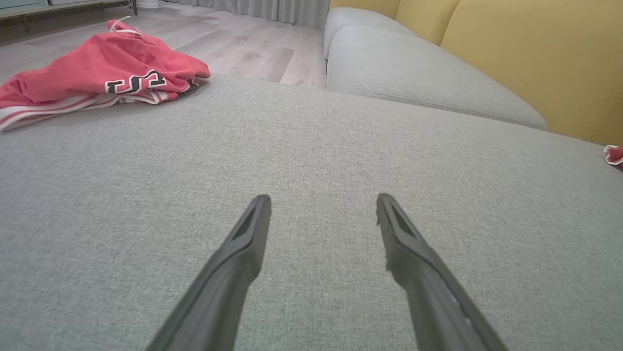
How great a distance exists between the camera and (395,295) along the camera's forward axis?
17.1 cm

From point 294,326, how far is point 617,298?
0.845 ft

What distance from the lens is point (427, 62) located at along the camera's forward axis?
0.832m

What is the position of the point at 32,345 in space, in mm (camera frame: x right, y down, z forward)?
(-145, 88, 131)

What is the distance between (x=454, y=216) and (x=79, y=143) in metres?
0.344

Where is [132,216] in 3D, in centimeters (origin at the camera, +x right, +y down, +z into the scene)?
(-12.6, 2.9, 19.0)

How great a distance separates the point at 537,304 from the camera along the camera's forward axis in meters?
0.177

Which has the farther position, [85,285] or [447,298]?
[85,285]

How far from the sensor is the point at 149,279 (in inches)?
6.33

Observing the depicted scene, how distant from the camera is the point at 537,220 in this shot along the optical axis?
237mm

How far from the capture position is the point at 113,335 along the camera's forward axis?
14.0 cm

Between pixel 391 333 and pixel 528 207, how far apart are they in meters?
0.202

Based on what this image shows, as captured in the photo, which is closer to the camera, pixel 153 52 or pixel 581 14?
pixel 153 52

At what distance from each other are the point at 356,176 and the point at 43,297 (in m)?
0.231

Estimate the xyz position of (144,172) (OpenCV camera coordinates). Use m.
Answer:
(-0.137, -0.002, 0.223)

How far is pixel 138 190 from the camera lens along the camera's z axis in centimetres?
20.8

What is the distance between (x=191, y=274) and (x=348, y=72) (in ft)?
2.456

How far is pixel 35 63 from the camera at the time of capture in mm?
1286

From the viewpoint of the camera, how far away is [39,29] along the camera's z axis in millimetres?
1722

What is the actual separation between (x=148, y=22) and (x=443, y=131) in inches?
109.15

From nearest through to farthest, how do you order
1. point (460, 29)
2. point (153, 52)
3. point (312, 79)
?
point (153, 52) → point (460, 29) → point (312, 79)

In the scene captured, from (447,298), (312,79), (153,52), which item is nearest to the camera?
(447,298)

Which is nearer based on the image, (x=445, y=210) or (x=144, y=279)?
(x=144, y=279)
